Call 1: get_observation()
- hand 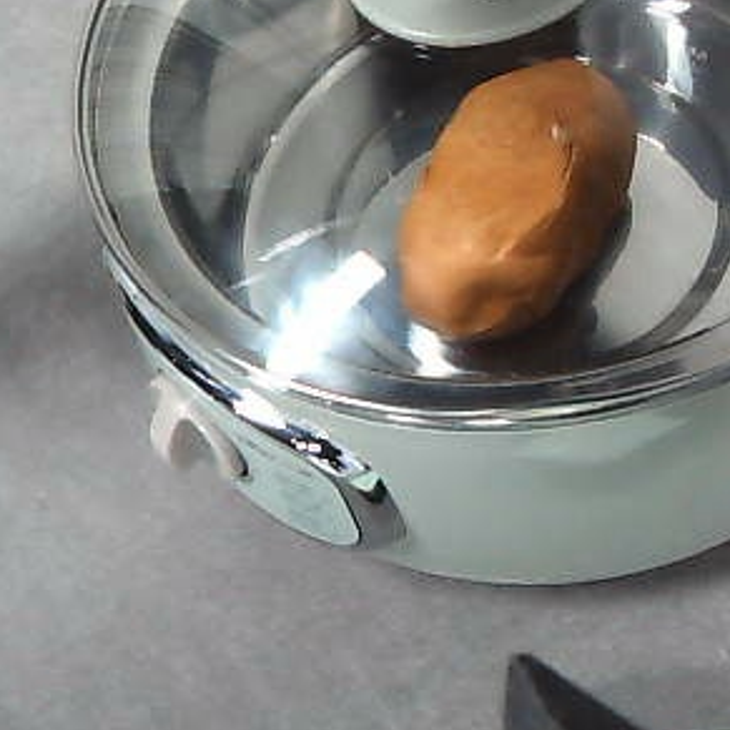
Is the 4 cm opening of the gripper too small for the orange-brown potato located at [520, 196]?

Yes

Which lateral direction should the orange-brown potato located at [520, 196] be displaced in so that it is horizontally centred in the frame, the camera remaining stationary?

Left

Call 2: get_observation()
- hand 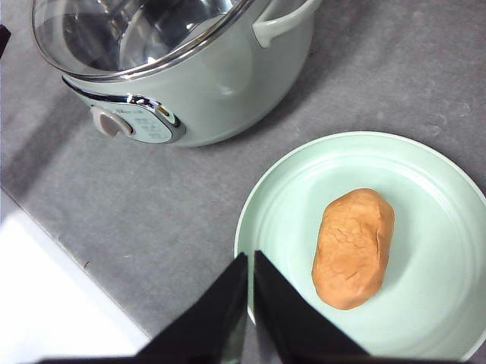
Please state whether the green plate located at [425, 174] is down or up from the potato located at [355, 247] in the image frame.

Up

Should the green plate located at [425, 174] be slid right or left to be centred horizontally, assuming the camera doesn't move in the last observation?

Left

